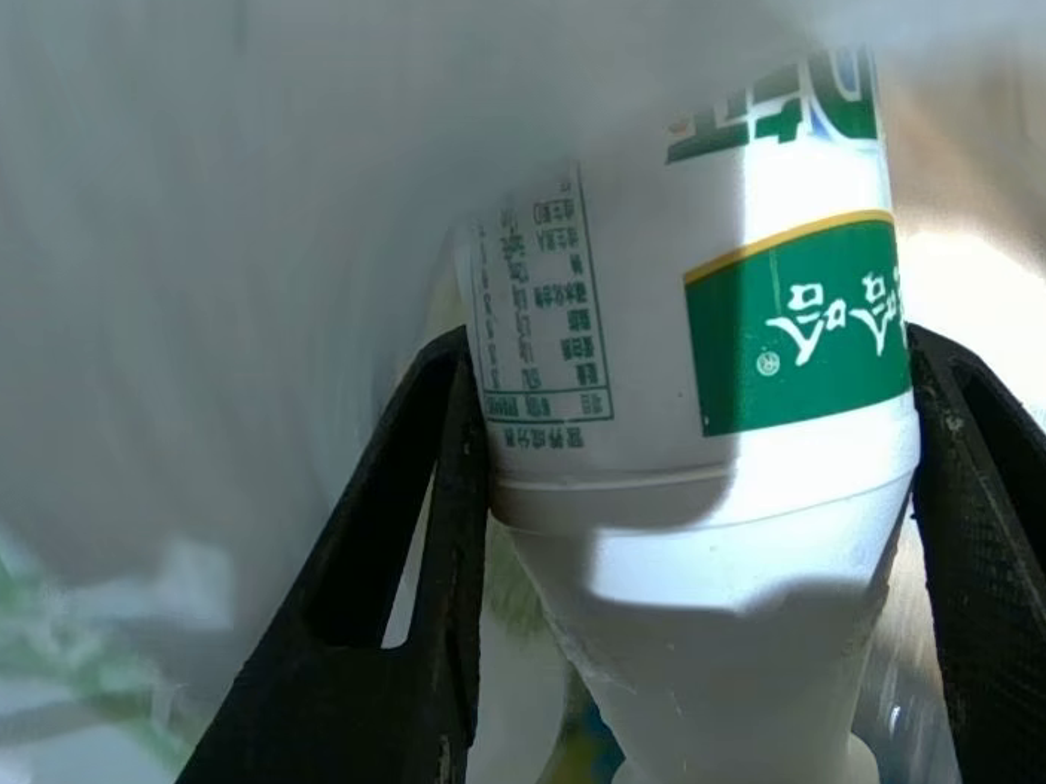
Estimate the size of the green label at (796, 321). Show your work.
Actual size ≈ 1.9 cm
Opposite edges: (783, 234), (811, 416)
Apparent size = sqrt((811 - 783)^2 + (416 - 234)^2) = 184 px
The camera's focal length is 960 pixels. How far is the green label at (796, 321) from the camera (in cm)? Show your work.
Distance from the camera = focal length * actual size / apparent size = 960 * 1.9 / 184 = 9.9 cm
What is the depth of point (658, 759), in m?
0.122
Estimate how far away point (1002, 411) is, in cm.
10.9
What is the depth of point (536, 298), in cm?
10.5
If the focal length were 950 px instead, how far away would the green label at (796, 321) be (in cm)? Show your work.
Distance from the camera = focal length * actual size / apparent size = 950 * 1.9 / 184 = 9.8 cm
